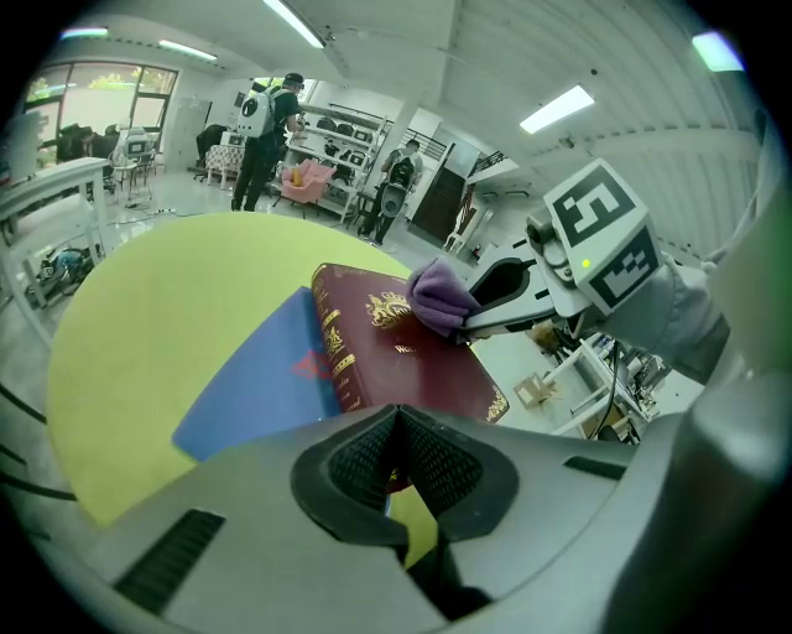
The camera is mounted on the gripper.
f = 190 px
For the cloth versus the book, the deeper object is the cloth.
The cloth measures 0.058 meters across.
